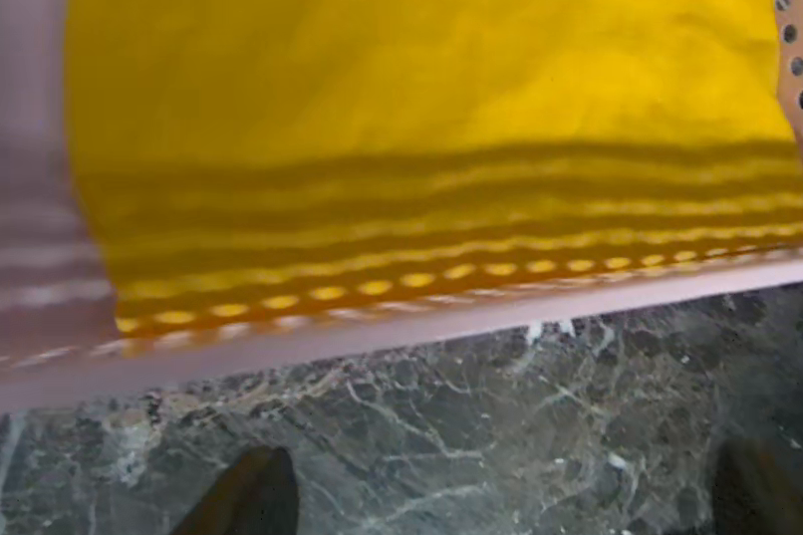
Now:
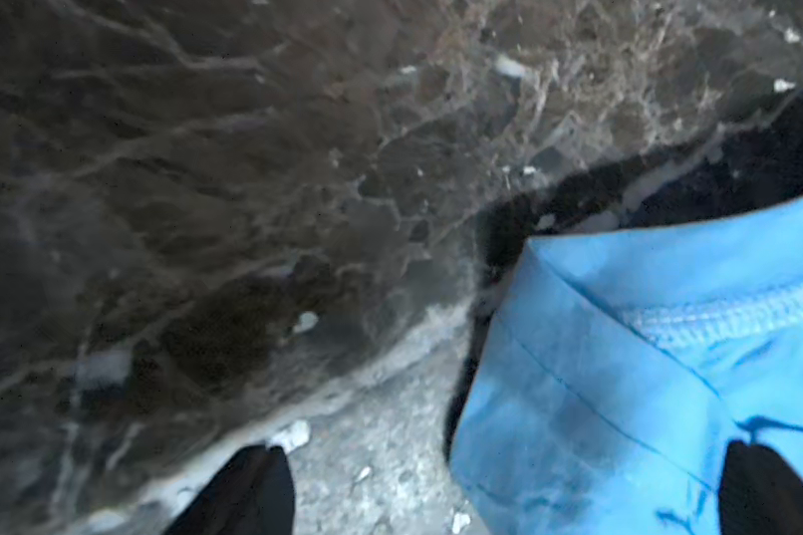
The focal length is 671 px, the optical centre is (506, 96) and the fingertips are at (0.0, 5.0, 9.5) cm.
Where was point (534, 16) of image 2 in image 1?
[631, 427]
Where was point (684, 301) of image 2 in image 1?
out of view
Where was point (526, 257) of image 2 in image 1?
out of view
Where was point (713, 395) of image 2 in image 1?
out of view
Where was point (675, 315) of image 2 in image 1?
out of view
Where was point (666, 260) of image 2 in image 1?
out of view
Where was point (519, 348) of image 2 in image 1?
out of view
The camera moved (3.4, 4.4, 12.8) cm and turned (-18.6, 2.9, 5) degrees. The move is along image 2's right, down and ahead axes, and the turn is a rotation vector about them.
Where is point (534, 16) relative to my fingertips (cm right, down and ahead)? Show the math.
In image 1: (631, 427)
Lens distortion: small, but non-square pixels can throw off triangulation
Depth ≈ 15.4 cm
Right of the camera = (x - centre x) * depth / focal length = (534 - 506) * 15.4 / 671 = 0.6 cm
Down from the camera = (y - centre y) * depth / focal length = (16 - 96) * 15.4 / 671 = -1.8 cm
From the fingertips = (right, down, depth) - fingertips = (0.6, -1.8, 15.4) - (0.0, 5.0, 9.5) = (0.6, -6.8, 5.9) cm
If I closed now, would that point be between the fingertips? no
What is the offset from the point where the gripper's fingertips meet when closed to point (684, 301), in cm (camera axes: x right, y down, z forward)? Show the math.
In image 1: out of view, so can't triangulate
Depth ≈ 13.7 cm
Right of the camera ≈ 3.7 cm
Down from the camera ≈ 3.9 cm
From the fingertips = (right, down, depth) - fingertips = (3.7, 3.9, 13.7) - (0.0, 5.0, 9.5) = (3.7, -1.1, 4.2) cm
If I closed now, would that point be between the fingertips? no
